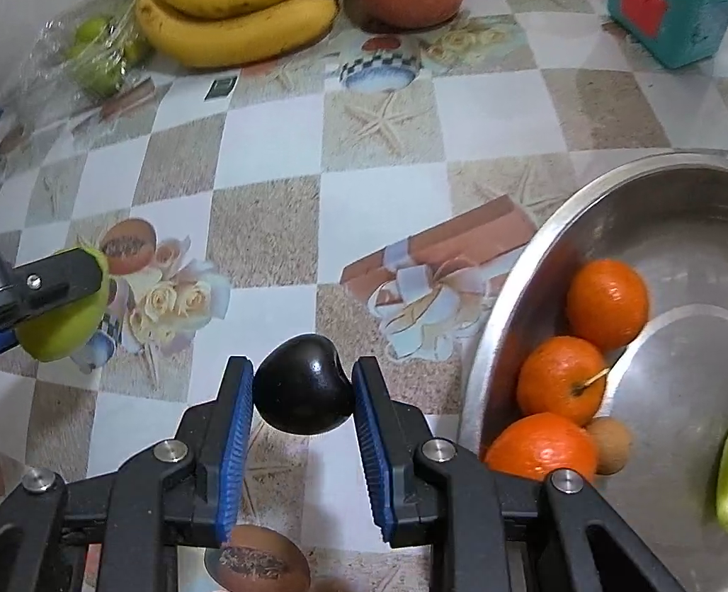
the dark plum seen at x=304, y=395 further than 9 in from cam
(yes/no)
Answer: No
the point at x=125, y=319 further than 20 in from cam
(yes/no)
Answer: No
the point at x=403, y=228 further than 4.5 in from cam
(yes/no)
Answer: Yes
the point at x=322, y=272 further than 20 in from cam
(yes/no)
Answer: No
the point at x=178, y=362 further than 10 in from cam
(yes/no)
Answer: No
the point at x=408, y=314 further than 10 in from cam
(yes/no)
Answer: No
